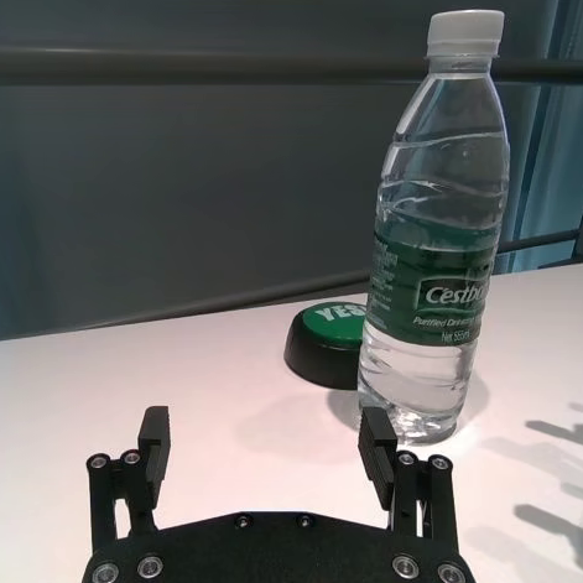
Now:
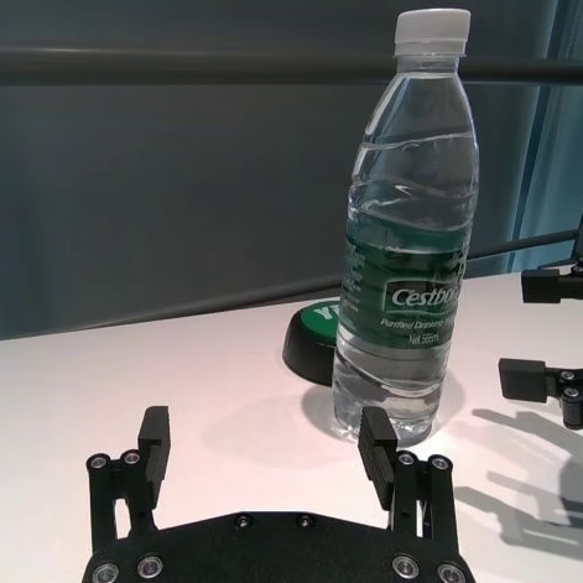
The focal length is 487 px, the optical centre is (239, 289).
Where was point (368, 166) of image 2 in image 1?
[401, 164]
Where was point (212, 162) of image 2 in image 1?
[217, 162]
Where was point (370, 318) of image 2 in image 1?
[402, 316]
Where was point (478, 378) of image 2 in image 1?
[501, 378]
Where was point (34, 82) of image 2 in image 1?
[44, 81]
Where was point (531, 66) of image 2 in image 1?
[537, 66]
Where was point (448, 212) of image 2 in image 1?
[481, 210]
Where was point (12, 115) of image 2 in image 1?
[19, 115]
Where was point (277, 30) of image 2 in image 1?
[283, 30]
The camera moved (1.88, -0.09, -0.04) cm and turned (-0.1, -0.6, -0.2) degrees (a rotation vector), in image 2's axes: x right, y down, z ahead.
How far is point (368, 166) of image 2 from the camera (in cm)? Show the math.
In image 1: (401, 164)
Lens distortion: small
Without the rotation = (401, 164) rotated by (0.1, 0.6, 0.2) degrees = (407, 163)
Parallax in x = 407 - 368 = 39 px
Pixels from centre = 407 - 239 = 168 px
Depth = (focal length * move right - pixels from centre * move ahead) / parallax = (487 * 1.88 - 168 * (-0.04)) / 39 = (915.56 - (-6.72)) / 39 = 922.28 / 39 = 23.6 cm
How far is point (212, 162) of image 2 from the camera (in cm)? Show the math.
In image 1: (217, 162)
Lens distortion: small
Without the rotation = (217, 162) rotated by (0.1, 0.6, 0.2) degrees = (223, 161)
Parallax in x = 223 - 212 = 11 px
Pixels from centre = 223 - 239 = -16 px
Depth = (focal length * move right - pixels from centre * move ahead) / parallax = (487 * 1.88 - (-16) * (-0.04)) / 11 = (915.56 - 0.64) / 11 = 914.92 / 11 = 83.2 cm
